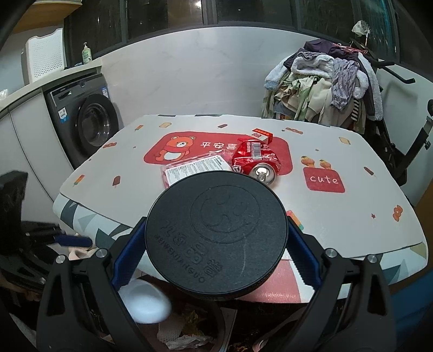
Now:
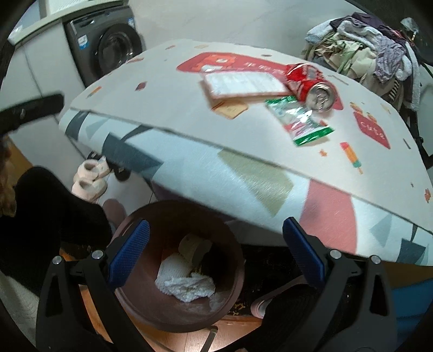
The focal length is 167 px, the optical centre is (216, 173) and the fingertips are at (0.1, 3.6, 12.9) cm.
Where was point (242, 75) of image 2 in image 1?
[195, 165]
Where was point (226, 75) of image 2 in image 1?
[182, 169]
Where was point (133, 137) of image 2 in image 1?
[117, 234]
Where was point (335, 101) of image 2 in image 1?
[277, 171]
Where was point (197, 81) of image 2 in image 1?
[159, 176]
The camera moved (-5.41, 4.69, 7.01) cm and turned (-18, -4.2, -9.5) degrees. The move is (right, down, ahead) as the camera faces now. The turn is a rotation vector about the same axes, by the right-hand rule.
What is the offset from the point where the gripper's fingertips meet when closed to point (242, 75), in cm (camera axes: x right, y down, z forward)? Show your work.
In image 1: (195, 165)
Lens distortion: too large to triangulate
Estimated depth ≈ 26.3 cm
Right of the camera ≈ 4.7 cm
Down from the camera ≈ -17.9 cm
Offset = (right, down, depth) - fingertips = (4.7, -17.9, 26.3) - (0.1, 3.6, 12.9) = (4.6, -21.5, 13.4) cm
Between the fingers? no
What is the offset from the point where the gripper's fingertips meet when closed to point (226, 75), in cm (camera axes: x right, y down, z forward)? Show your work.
In image 1: (182, 169)
Lens distortion: too large to triangulate
Estimated depth ≈ 25.9 cm
Right of the camera ≈ 1.8 cm
Down from the camera ≈ -17.3 cm
Offset = (right, down, depth) - fingertips = (1.8, -17.3, 25.9) - (0.1, 3.6, 12.9) = (1.7, -20.9, 13.0) cm
Between the fingers? no
